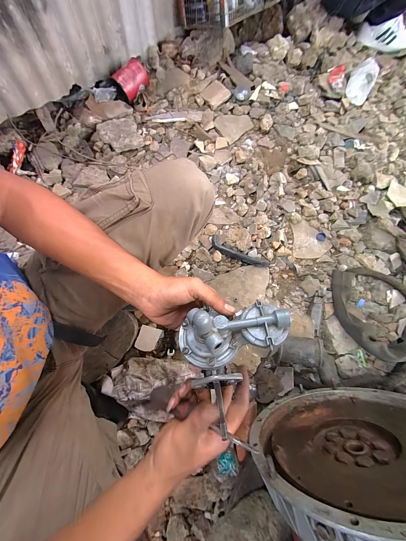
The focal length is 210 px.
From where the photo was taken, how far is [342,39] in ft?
2.935

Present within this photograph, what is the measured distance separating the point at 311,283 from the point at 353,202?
339 mm

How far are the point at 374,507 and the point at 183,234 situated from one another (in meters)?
0.421

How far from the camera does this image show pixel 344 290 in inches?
24.97

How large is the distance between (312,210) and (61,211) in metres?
0.746

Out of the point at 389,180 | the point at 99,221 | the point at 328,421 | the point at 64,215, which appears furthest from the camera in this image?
the point at 389,180

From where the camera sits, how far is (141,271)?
27.6cm

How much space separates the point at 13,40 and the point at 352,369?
1.310m

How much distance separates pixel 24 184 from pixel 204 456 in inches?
15.47

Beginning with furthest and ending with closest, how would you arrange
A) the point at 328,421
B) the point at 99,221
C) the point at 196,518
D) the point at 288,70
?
the point at 288,70 → the point at 196,518 → the point at 328,421 → the point at 99,221

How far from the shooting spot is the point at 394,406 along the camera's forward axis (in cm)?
42.6

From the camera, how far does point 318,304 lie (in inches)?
26.10

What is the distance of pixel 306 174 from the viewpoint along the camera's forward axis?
0.761 meters

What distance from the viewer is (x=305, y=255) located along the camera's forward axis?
710mm

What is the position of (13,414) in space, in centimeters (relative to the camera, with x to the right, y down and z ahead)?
(-24.9, 19.0, 27.4)

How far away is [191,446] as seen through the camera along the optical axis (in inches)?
8.54

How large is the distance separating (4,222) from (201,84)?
897mm

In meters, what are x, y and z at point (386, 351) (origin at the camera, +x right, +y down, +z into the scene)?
(0.483, 0.214, 0.551)

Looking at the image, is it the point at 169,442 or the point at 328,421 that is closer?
the point at 169,442

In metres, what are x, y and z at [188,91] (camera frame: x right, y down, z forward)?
(-0.057, -0.697, 0.812)

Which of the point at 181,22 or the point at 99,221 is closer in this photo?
the point at 99,221

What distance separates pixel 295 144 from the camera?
79.4 centimetres

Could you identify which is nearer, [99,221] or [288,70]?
[99,221]
